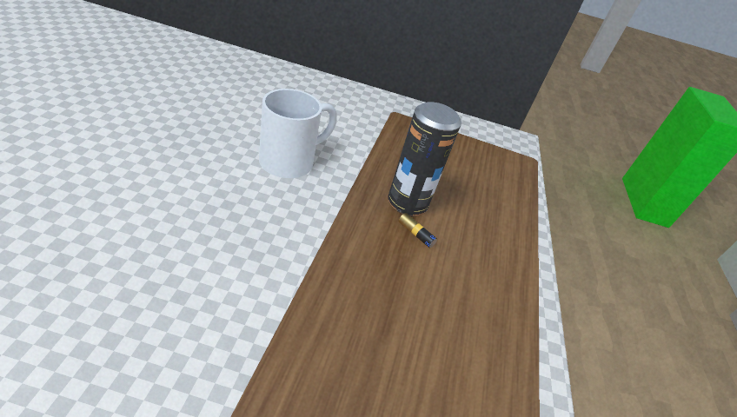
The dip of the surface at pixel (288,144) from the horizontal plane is 90 deg.
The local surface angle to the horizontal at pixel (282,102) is 90 deg.
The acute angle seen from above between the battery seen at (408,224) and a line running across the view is 46 deg.
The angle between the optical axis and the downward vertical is 49 deg.
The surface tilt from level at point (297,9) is 90 deg.
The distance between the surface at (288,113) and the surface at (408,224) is 210 millimetres.
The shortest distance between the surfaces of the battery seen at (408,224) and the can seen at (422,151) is 5 millimetres.
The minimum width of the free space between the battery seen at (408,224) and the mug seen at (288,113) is 135 millimetres.
